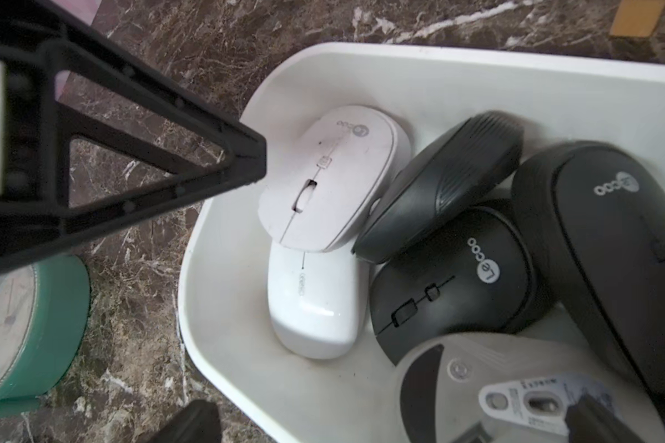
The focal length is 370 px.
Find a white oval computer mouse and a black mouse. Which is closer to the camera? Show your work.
White oval computer mouse: at (352, 152), depth ≈ 19.8 cm
Black mouse: at (621, 263), depth ≈ 14.0 cm
Compare the depths: 14.0 < 19.8
Closer to the camera: black mouse
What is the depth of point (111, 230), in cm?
11.0
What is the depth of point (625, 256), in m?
0.14
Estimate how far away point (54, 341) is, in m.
0.32
